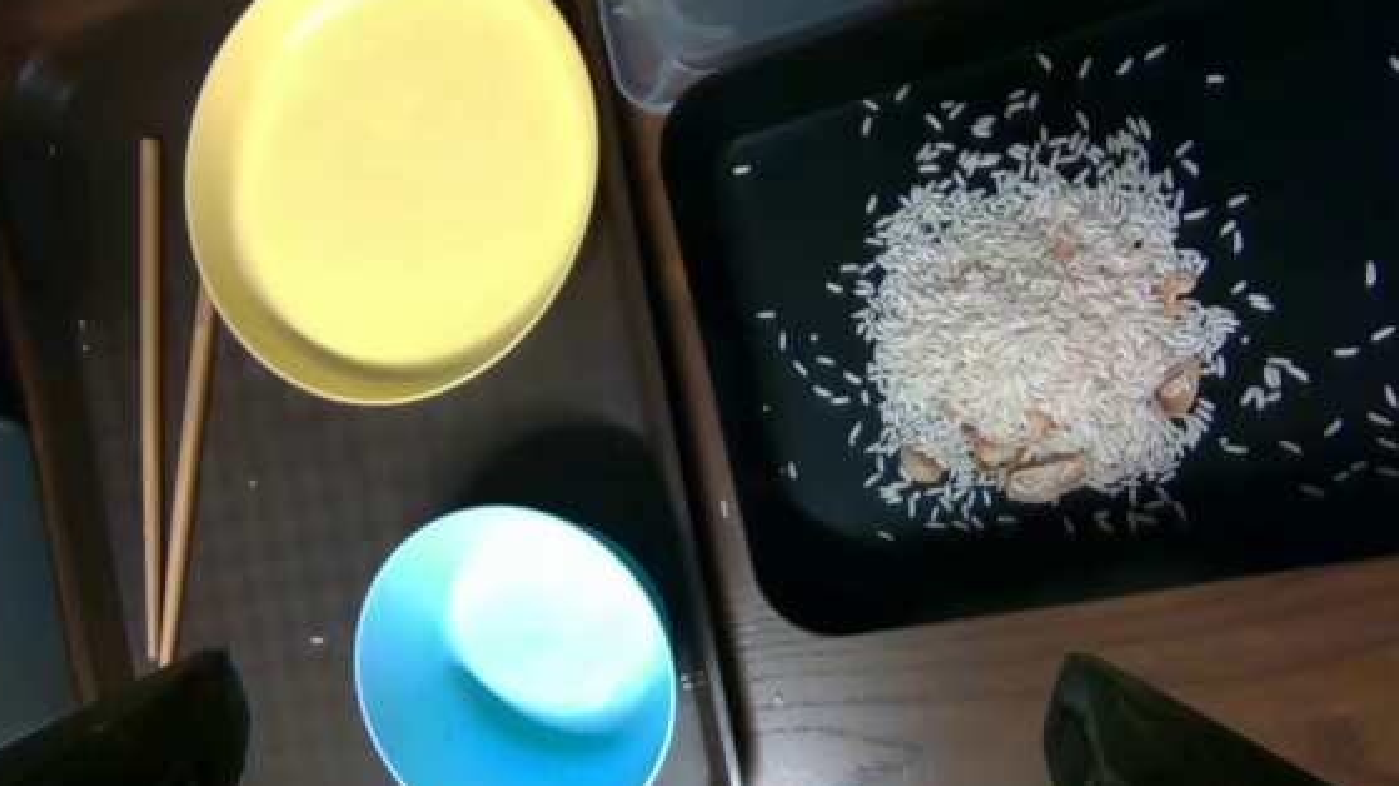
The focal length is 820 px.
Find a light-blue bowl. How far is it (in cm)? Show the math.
Location: (529, 782)
Endpoints: (356, 678), (671, 678)
Size in pixels = 671 - 356 = 315 px
Real size: about 11.6 cm
Distance from the camera = focal length * real size / size in pixels = 820 * 11.6 / 315 = 30.2 cm
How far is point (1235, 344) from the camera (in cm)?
25.5
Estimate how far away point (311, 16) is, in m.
0.338
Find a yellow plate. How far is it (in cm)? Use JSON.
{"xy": [396, 138], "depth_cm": 33.6}
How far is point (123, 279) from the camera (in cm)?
37.9
